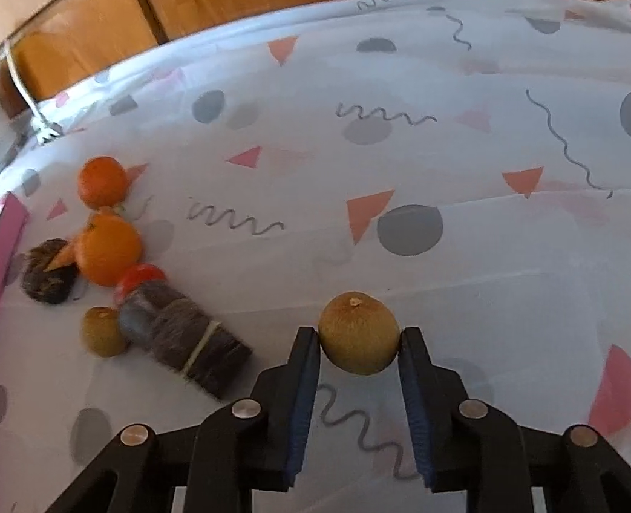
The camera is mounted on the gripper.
1. Need to know the nearer one: the small tan-green round fruit at (359,340) or the small red fruit at (140,279).
The small tan-green round fruit.
2. How far do you reckon the dark round fruit at (47,280) is from the small red fruit at (140,279)?
8.9 centimeters.
3. In this picture, how far from the camera is the dark round fruit at (47,280)?
19.0 centimeters.
4. distance camera the point at (536,424)
10.6 centimeters.
5. Which of these is closer to the viewer: the point at (555,448) or the point at (133,363)?
The point at (555,448).
6. Say the depth of the point at (575,200).
15.3 centimeters.
7. With the point at (433,276) as zero, what's the depth of the point at (208,211)?
6.2 centimeters.
8. How far back from the lens is the point at (469,92)?
20.3 centimeters.
